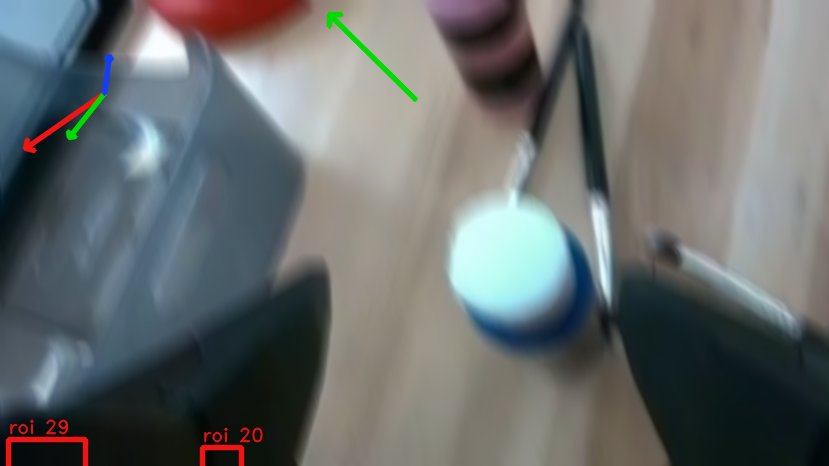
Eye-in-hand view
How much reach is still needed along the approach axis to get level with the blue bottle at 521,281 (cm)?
1.3
